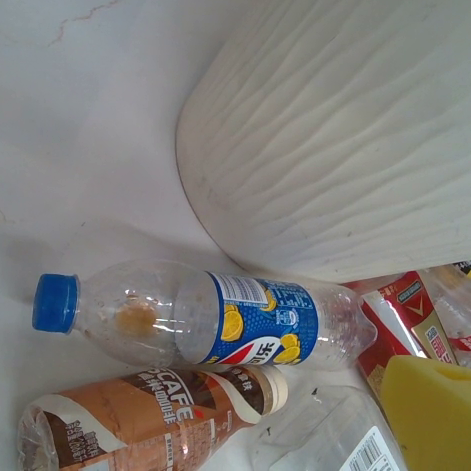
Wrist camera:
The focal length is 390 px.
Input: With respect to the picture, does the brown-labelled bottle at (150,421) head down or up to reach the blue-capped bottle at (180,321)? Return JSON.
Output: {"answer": "up"}
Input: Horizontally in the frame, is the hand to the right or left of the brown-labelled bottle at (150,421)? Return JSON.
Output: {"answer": "right"}
